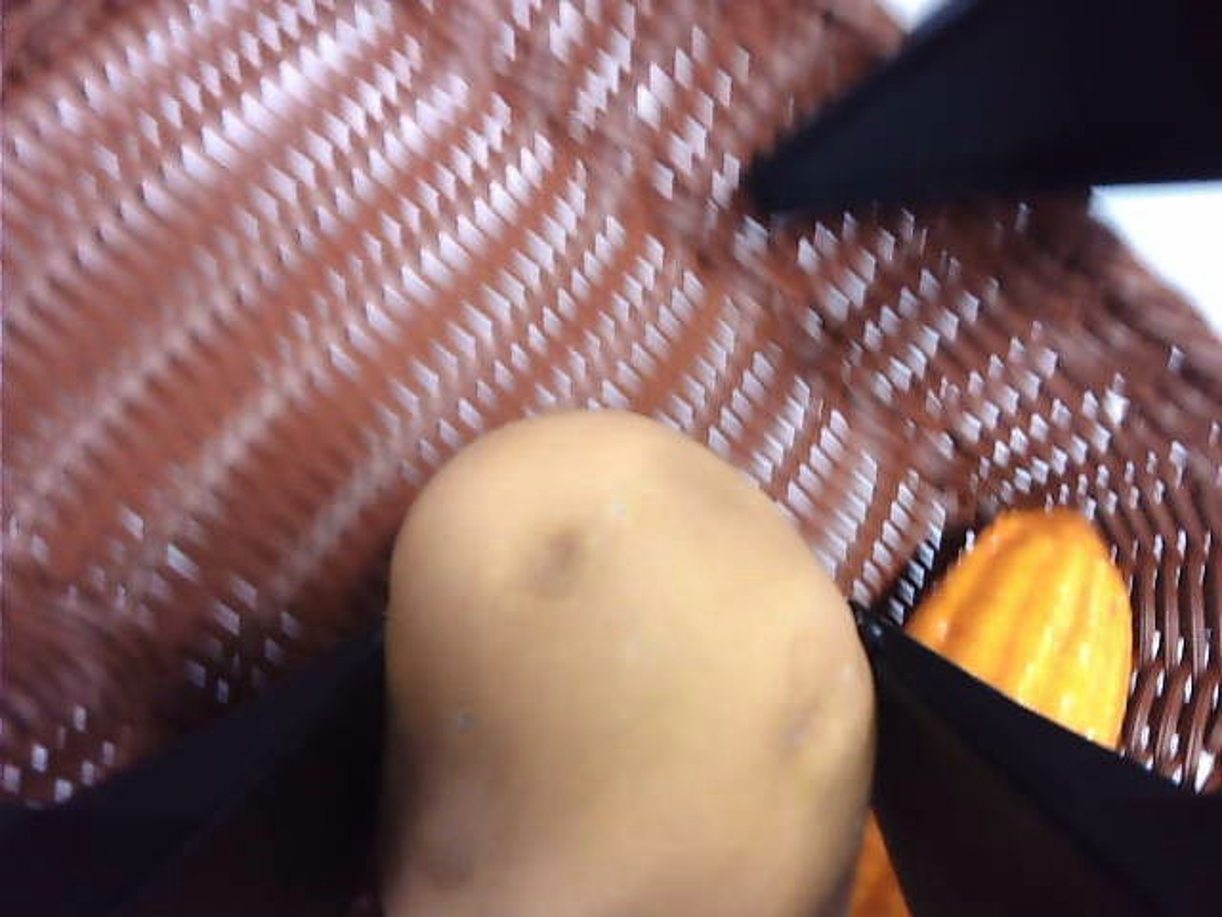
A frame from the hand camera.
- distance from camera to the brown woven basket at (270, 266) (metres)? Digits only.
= 0.177
